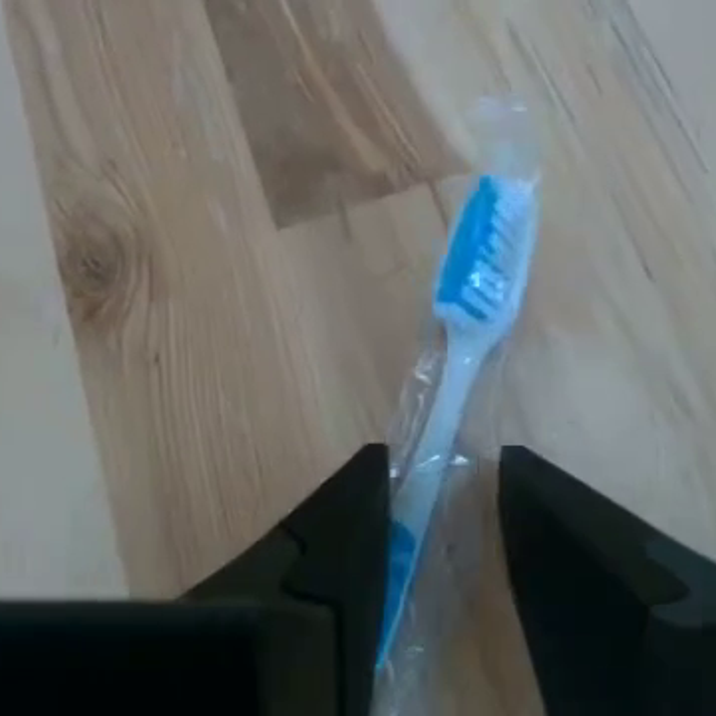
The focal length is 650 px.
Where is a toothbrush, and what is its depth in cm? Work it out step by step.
Pixel: (484, 275)
Endpoints: (387, 657), (507, 179)
Apparent span = √((507 − 387)² + (657 − 179)²) = 493 px
Physical span ≈ 9.1 cm
Distance = focal length × physical span ÷ apparent span = 650 × 9.1 ÷ 493 = 12.0 cm
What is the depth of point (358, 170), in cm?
13.2
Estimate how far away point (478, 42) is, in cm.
13.8
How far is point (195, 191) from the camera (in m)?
0.132
